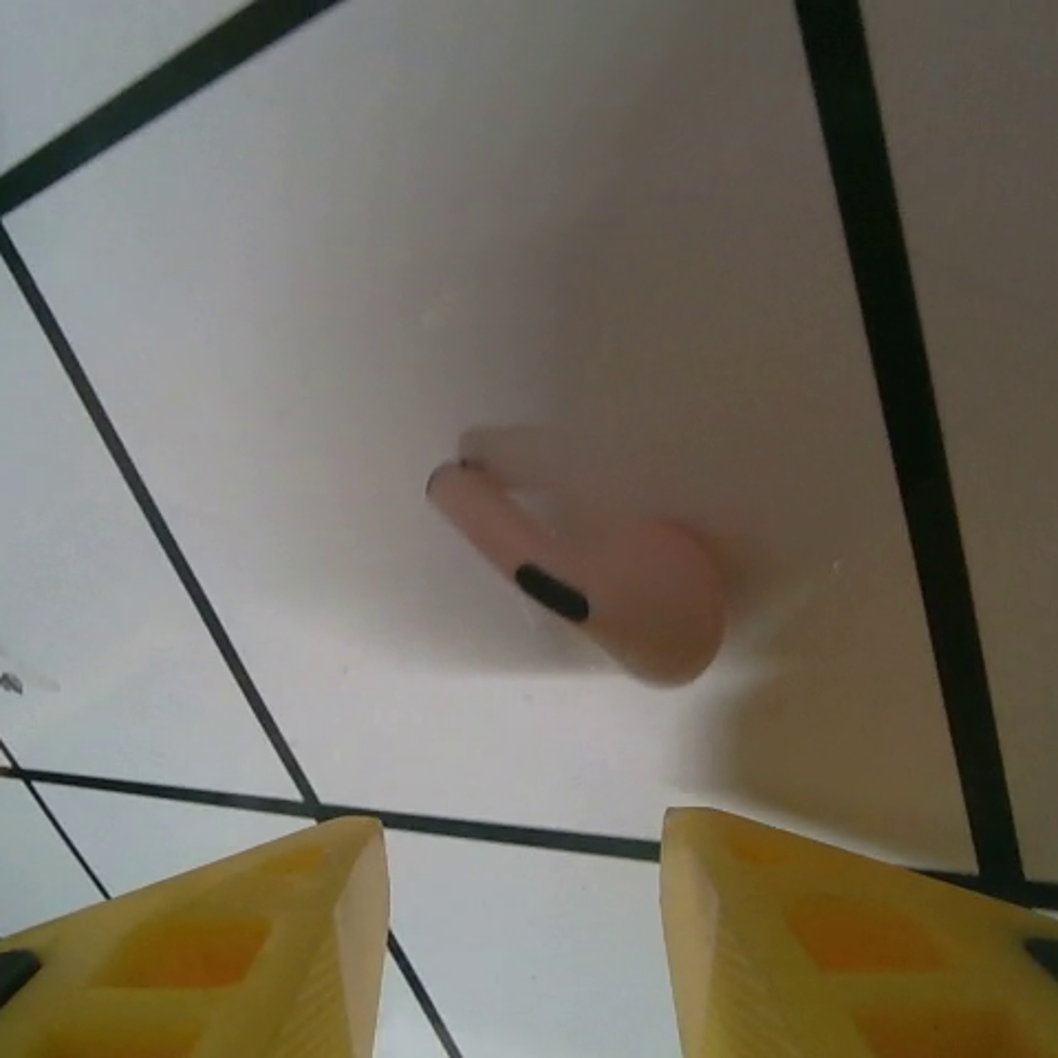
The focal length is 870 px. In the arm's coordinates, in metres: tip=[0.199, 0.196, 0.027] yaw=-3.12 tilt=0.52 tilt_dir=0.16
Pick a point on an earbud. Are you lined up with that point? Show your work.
Earbud: pixel (642, 589)
Spot straight below the gripper: (589, 756)
Error right in the image: about 0.008 m
Error up in the image: about 0.032 m
Image right, in the arm's axes = (cos(yaw), sin(yaw)) = (cos(-3.12), sin(-3.12)) = (-1.000, -0.022)
Image up, in the arm's axes = (-sin(yaw), cos(yaw)) = (0.022, -1.000)
Move = error right * image right + error up * image up = 0.008 * (-1.000, -0.022) + 0.032 * (0.022, -1.000) = (-0.007, -0.032) m
Target = tip + move = (0.199, 0.196) + (-0.007, -0.032) = (0.192, 0.164) m
Length of the move = sqrt((-0.007)^2 + (-0.032)^2) = 0.033 m
Lined up (within 0.02 m)? 0.033 >= 0.02, so no
